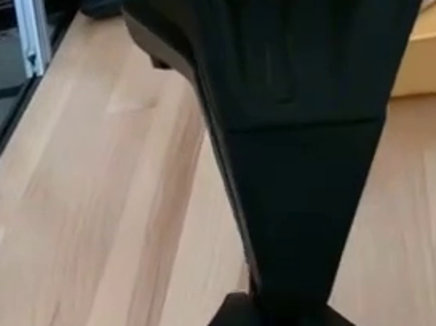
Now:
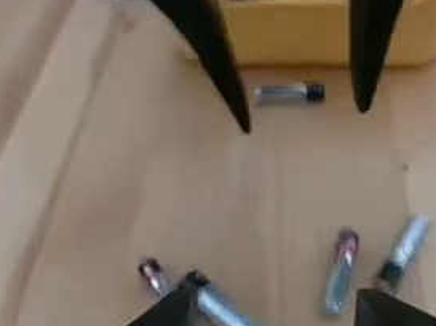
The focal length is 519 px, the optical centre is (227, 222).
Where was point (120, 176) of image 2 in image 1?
hidden
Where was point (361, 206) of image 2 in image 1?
out of view
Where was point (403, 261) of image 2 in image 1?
out of view
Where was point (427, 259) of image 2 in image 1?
out of view
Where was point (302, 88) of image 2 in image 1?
out of view
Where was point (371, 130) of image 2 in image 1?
out of view
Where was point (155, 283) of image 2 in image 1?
out of view
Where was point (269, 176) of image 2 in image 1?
out of view
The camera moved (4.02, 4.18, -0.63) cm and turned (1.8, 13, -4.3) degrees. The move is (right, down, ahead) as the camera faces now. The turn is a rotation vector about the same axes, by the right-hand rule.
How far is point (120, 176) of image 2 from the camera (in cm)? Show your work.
In image 1: hidden, so can't triangulate
Depth by eye ≈ 28.9 cm
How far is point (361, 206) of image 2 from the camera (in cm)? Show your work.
In image 1: out of view, so can't triangulate
Depth by eye ≈ 26.1 cm
